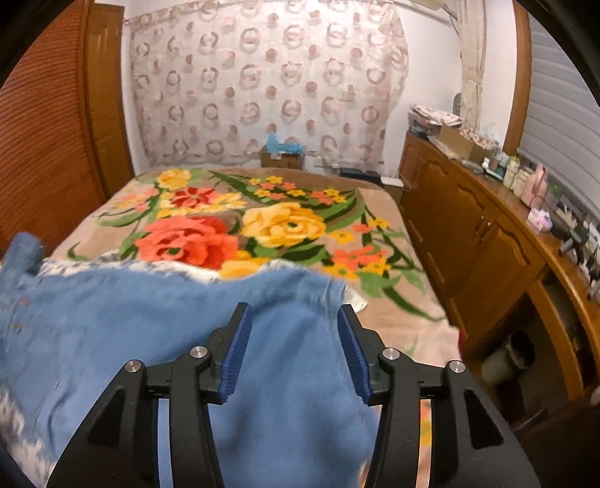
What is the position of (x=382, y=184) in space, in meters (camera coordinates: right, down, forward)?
(0.730, -0.526, 1.745)

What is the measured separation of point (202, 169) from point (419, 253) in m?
1.533

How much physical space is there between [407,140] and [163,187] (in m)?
1.812

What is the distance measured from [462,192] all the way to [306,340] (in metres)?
1.253

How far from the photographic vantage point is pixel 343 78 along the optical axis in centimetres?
134.1

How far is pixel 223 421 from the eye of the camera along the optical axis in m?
0.141

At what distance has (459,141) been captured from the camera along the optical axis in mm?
1016

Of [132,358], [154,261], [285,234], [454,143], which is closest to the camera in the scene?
[132,358]

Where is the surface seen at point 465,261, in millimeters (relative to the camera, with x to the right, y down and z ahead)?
(901, 68, 965)

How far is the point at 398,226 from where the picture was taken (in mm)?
886

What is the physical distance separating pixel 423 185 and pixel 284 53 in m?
1.413

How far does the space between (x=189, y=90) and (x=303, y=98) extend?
36.24 inches

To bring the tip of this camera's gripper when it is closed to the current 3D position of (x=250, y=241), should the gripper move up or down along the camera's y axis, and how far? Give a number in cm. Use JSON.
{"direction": "up", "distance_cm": 6.2}

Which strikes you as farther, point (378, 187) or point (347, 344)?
point (378, 187)

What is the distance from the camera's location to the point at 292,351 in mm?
202

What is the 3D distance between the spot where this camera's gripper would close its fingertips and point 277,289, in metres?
0.115

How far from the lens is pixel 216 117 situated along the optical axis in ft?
5.155

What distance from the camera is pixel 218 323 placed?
0.208 m

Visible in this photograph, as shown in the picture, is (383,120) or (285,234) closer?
(285,234)

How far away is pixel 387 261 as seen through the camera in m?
0.707

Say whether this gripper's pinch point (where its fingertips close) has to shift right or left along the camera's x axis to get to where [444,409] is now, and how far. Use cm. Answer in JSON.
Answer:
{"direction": "right", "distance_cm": 4.6}

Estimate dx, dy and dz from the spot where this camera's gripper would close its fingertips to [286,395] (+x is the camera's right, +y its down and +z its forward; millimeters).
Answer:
(-7, 88, 39)

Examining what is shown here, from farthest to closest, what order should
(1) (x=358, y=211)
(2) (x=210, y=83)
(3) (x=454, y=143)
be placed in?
(2) (x=210, y=83) → (3) (x=454, y=143) → (1) (x=358, y=211)

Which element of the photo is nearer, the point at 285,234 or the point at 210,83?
the point at 285,234

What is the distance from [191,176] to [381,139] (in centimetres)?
144.1

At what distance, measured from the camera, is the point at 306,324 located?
221 mm

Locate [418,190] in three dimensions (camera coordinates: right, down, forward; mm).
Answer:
(932, -431, 1505)
